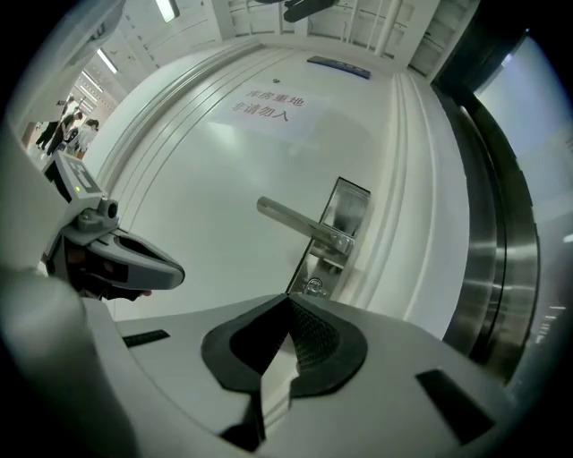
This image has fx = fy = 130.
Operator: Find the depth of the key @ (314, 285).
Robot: The key @ (314, 285) sits 0.202 m from the camera.
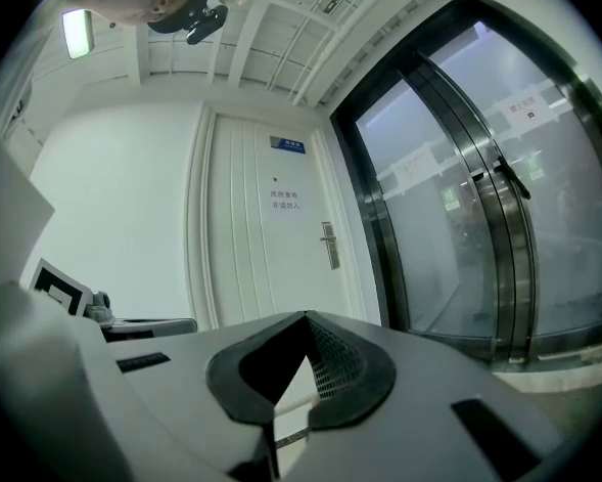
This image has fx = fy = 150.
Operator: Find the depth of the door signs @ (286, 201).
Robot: The door signs @ (286, 201) sits 0.965 m from the camera.
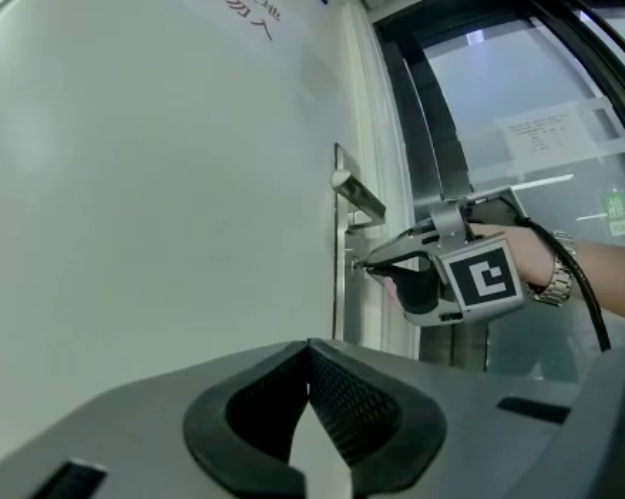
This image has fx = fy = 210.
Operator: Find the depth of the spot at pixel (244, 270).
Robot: The spot at pixel (244, 270) sits 0.184 m from the camera.
